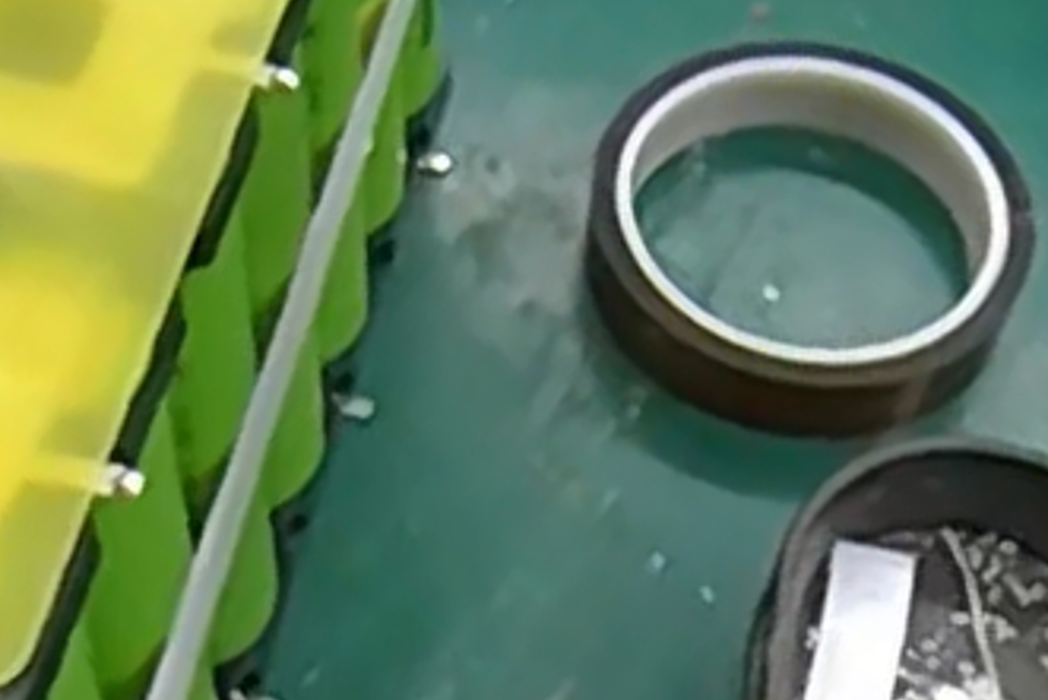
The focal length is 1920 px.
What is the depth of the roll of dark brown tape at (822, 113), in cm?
42.0
